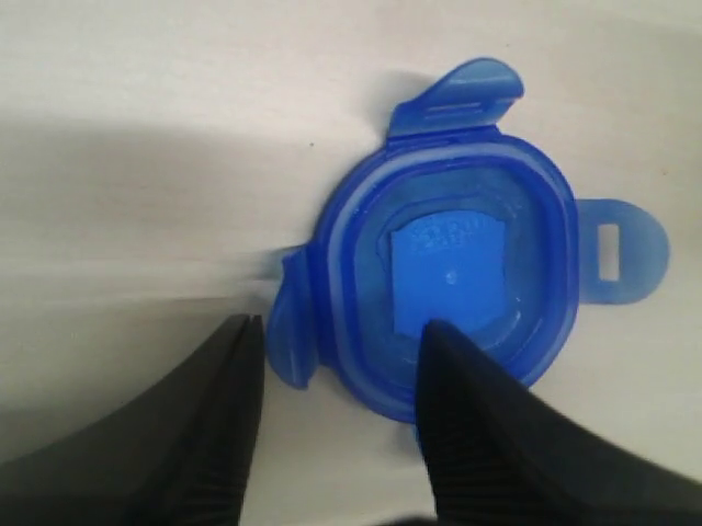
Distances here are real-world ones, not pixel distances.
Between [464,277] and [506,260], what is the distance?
0.046 feet

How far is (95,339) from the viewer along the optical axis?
126 mm

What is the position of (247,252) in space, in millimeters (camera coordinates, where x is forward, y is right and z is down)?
(135, -25, 4)

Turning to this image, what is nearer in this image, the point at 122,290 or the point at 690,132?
the point at 122,290

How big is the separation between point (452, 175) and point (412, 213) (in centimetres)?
1.5

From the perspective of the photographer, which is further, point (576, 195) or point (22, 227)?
point (576, 195)

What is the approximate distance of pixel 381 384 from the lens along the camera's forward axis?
0.145 metres

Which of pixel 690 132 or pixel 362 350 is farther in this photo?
pixel 690 132

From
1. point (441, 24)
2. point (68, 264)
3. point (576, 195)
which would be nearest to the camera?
point (68, 264)

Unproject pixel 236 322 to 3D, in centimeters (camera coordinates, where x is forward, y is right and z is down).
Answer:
(11.6, -2.4, 1.8)

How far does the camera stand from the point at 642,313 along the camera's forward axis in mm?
180

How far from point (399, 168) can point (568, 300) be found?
0.222ft

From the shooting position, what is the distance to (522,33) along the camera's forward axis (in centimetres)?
15.1

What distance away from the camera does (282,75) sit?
0.431ft

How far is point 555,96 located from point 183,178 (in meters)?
0.106

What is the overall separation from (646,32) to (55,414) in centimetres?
19.2

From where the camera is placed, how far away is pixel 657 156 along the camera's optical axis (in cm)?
17.3

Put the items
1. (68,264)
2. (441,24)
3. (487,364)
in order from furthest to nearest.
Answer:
(441,24)
(68,264)
(487,364)

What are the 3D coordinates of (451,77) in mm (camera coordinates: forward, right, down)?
(128, 24, -38)

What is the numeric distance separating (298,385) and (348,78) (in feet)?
0.259

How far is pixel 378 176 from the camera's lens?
0.137 m

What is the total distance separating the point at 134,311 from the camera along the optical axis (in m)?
0.128

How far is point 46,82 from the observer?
0.116 m
